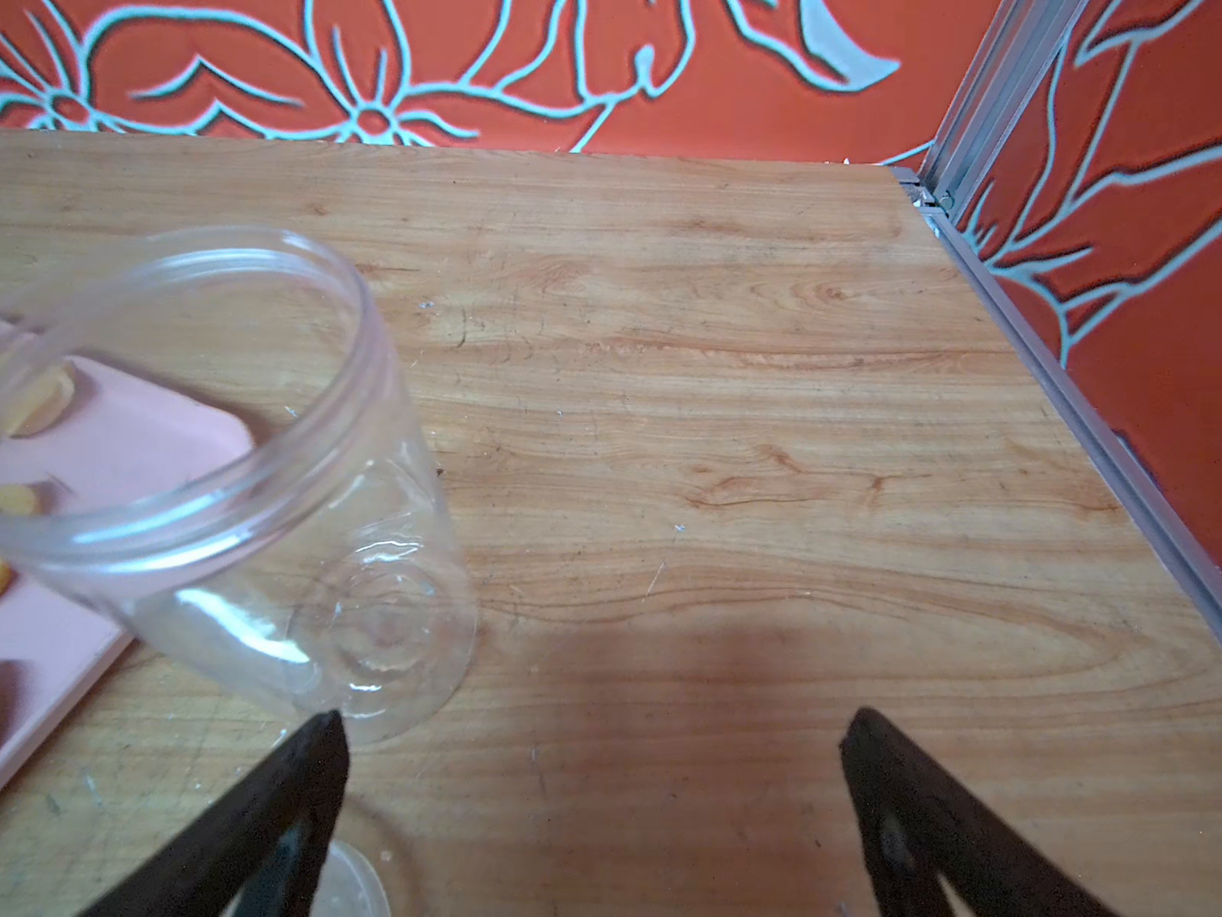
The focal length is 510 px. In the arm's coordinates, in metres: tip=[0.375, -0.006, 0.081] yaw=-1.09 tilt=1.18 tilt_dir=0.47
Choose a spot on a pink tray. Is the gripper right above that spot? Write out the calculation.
Pink tray: at (39, 644)
Spot straight below the gripper: (594, 804)
Error right in the image ≈ -0.176 m
Error up in the image ≈ 0.037 m
Image right, in the arm's axes = (cos(yaw), sin(yaw)) = (cos(-1.09), sin(-1.09)) = (0.462, -0.887)
Image up, in the arm's axes = (-sin(yaw), cos(yaw)) = (0.887, 0.462)
Move = error right × image right + error up × image up = -0.176 × (0.462, -0.887) + 0.037 × (0.887, 0.462) = (-0.048, 0.173) m
Goal = tip + move = (0.375, -0.006) + (-0.048, 0.173) = (0.327, 0.167) m
Distance to move = √((-0.048)² + 0.173²) = 0.180 m
Lined up (within 0.02 m)? 0.180 ≥ 0.02, so no
